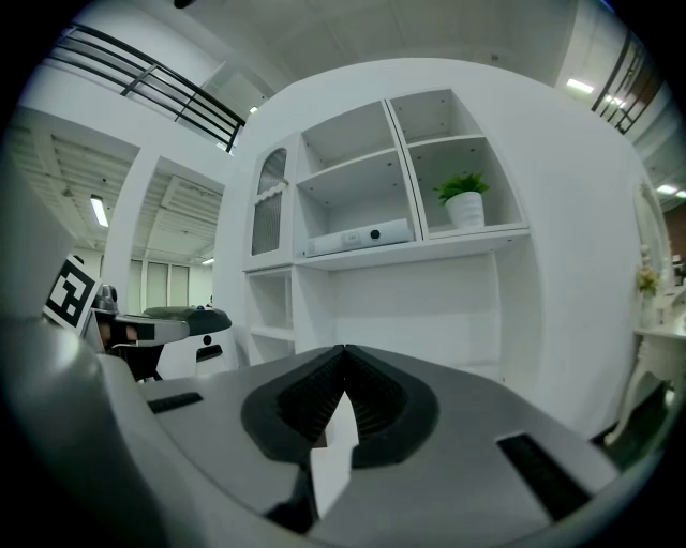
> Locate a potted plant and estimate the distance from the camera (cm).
[465, 198], 34.8 centimeters
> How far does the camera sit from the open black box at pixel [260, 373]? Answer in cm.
I can't spot any open black box.
